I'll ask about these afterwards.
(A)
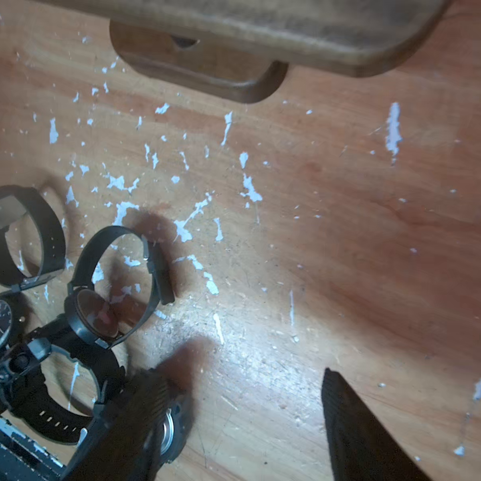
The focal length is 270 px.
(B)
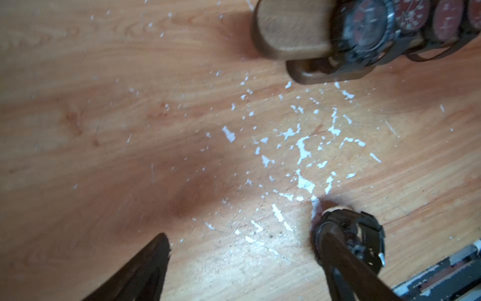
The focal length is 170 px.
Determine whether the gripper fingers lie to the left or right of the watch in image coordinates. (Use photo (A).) right
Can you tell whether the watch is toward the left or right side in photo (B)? right
